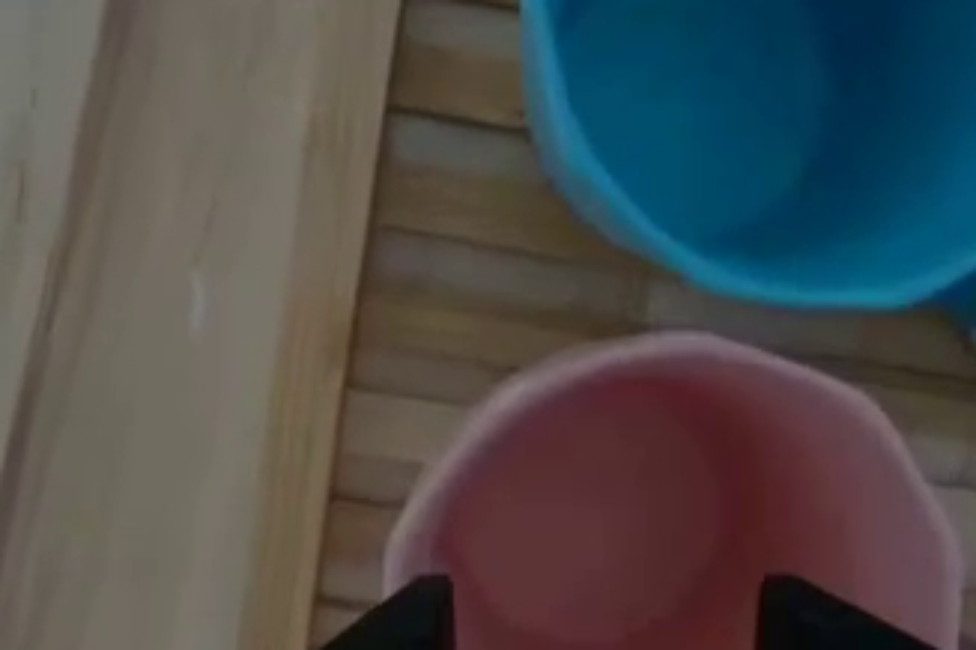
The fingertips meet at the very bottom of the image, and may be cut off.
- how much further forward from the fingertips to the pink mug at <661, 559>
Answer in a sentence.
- In the pointing direction, the distance still to close between the jaws and the pink mug at <661, 559> is 4.2 in.
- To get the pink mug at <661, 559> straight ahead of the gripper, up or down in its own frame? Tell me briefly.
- You'd move down.
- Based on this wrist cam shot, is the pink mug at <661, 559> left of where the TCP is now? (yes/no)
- no
